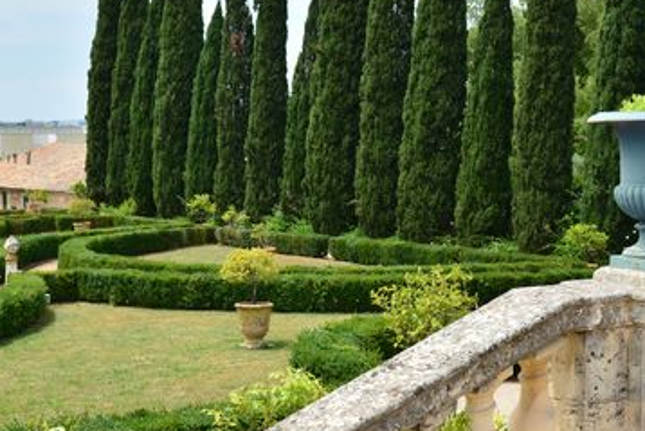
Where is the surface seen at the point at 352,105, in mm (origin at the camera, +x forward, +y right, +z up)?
(35005, 1123, 4204)

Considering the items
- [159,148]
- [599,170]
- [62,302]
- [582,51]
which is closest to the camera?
[62,302]

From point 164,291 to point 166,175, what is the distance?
2476 cm

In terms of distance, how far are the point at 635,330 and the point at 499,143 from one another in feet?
83.4

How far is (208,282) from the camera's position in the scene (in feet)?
65.5

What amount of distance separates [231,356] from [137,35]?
118ft

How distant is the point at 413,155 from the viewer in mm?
31108

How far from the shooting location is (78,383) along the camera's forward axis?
12927 millimetres

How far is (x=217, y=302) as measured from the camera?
20.0 meters

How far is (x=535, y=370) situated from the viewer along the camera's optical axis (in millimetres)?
4362

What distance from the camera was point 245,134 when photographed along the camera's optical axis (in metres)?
41.7

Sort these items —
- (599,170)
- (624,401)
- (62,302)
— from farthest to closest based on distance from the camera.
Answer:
(599,170), (62,302), (624,401)

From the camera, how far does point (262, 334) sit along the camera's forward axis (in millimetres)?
15691

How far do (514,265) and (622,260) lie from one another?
16.2m

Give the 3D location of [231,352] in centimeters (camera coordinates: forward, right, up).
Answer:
(1520, -152, -228)

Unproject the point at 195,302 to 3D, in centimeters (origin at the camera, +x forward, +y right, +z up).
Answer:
(2007, -281, -191)

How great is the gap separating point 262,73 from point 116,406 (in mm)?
29491

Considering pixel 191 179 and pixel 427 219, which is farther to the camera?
pixel 191 179

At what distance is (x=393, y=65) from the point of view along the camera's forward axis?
33.0 metres

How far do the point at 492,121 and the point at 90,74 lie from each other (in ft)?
90.2

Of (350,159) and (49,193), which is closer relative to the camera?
(350,159)

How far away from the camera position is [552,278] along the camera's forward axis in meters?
19.7

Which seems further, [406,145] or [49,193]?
[49,193]
